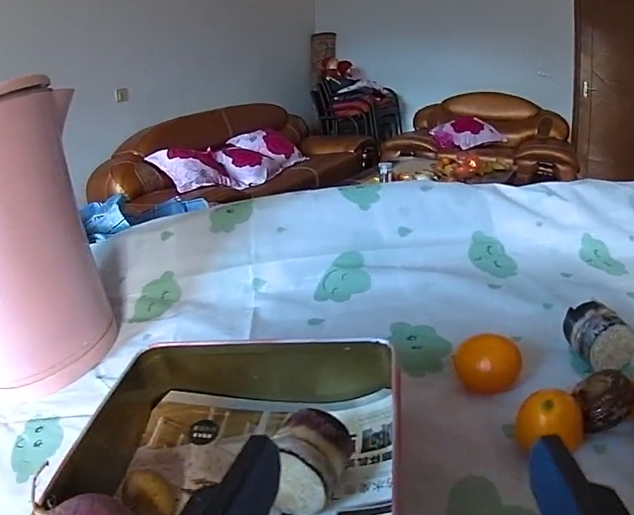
distance from camera to the spot at [587, 64]? (in feet) 11.0 ft
I want to know how far the spot at [569, 257] is from the camera. (in feet) 1.3 ft
What depth would a depth sensor at the camera report for the spot at [629, 19]? (in feet) 9.8 ft
am i right that the spot at [517, 450] is further from camera than the spot at [366, 109] nope
What's the camera's distance to the spot at [97, 102]? (in feet) 8.1 ft
How far is the spot at [517, 450] to the spot at [310, 97]? (in feet) 15.0 ft
Depth to the spot at [310, 97], please. (in feet) 14.6 ft
